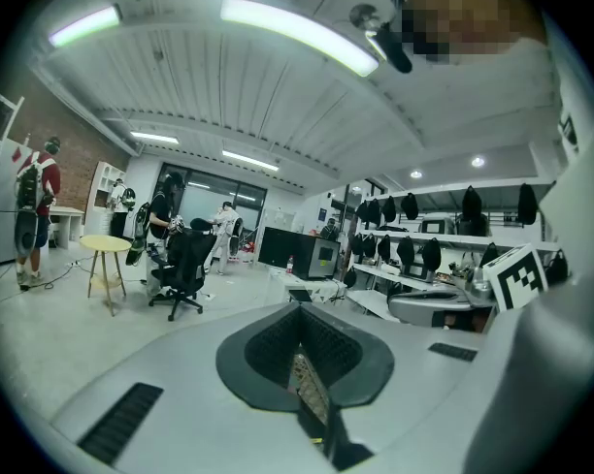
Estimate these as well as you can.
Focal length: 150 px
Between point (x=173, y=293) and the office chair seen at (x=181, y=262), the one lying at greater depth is point (x=173, y=293).
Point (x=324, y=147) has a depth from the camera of 235 cm.
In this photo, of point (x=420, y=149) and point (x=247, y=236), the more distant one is point (x=247, y=236).
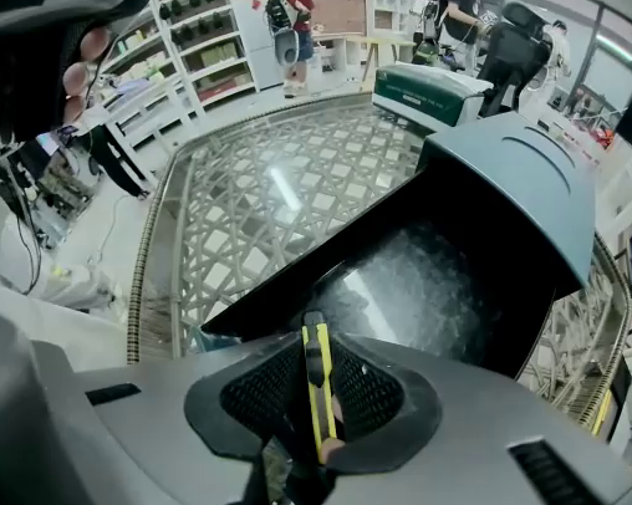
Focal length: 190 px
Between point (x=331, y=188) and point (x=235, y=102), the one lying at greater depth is point (x=235, y=102).
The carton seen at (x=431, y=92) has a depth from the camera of 18 cm.
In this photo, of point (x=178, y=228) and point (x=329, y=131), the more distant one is point (x=329, y=131).
